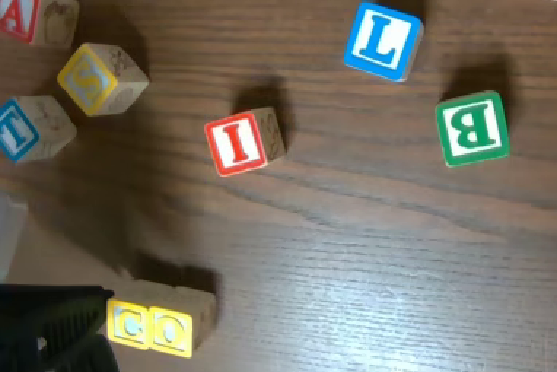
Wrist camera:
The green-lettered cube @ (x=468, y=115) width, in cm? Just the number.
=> 3.0
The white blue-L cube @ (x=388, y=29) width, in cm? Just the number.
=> 3.1
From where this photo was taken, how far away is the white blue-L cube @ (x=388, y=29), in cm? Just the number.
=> 21.9
